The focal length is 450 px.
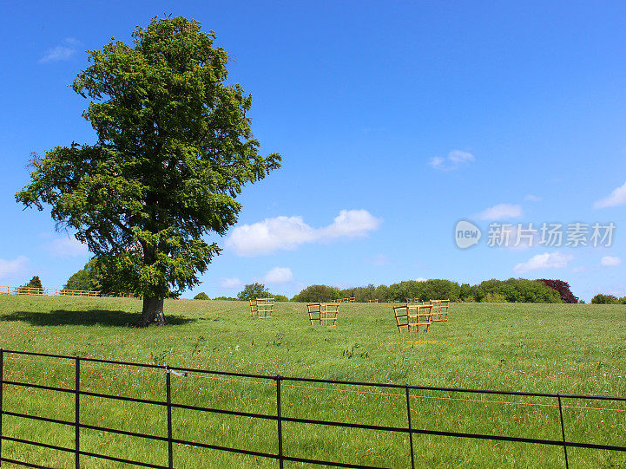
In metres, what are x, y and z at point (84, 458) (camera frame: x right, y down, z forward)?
(-4.58, 4.49, 8.90)

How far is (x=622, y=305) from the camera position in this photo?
53.4 meters

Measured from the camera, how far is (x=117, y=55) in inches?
1175

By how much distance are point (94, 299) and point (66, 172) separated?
3424 centimetres

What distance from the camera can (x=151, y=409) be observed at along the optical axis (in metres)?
12.2

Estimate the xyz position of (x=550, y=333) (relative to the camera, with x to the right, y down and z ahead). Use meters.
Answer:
(13.60, 5.67, 26.19)

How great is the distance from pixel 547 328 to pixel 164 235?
995 inches

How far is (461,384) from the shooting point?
13600 mm

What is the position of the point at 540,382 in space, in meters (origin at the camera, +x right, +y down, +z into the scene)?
(6.78, 4.43, 13.64)

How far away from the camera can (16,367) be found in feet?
53.7

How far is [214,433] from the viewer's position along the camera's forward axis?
33.8 ft

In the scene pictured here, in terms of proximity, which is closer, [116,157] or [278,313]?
[116,157]

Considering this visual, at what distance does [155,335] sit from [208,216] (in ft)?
29.0

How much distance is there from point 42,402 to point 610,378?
16.8 metres

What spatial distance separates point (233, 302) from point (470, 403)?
52774 millimetres

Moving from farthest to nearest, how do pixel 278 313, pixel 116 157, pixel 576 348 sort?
pixel 278 313 → pixel 116 157 → pixel 576 348

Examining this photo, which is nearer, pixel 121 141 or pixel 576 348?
pixel 576 348

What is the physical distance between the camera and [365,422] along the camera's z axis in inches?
435

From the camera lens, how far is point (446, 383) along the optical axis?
1370cm

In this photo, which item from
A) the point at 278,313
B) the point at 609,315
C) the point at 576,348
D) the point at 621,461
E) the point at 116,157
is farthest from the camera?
the point at 278,313

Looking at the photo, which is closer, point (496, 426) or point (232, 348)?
point (496, 426)

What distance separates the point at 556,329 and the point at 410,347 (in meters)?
13.3

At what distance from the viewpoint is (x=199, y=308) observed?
53198 millimetres
